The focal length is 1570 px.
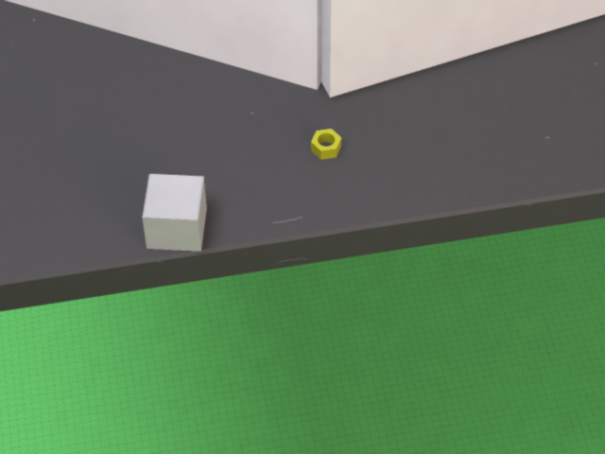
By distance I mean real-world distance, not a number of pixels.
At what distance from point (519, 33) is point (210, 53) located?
0.647ft

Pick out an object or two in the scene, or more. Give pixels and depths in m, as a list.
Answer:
- cube (175, 212): 0.888 m

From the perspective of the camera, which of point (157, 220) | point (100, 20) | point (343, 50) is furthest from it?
point (100, 20)

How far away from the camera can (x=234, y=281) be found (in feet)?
6.68

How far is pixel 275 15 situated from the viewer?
0.95 m

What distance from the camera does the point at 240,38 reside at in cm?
97.5

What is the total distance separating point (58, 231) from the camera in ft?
3.02

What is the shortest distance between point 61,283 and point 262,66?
192mm

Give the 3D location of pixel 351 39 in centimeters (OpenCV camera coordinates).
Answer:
(2.9, -11.3, 94.3)

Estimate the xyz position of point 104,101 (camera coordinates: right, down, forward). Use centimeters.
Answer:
(-12.4, -7.8, 98.1)

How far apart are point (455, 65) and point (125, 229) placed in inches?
9.38

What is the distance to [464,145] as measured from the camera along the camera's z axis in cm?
95.8

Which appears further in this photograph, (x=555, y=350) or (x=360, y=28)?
(x=555, y=350)

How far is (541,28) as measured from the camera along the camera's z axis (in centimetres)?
100.6

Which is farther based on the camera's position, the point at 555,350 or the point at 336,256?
the point at 555,350

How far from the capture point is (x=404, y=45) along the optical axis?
967 mm

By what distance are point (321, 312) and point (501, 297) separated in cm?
23.2

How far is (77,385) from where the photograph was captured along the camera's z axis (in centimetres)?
194.3
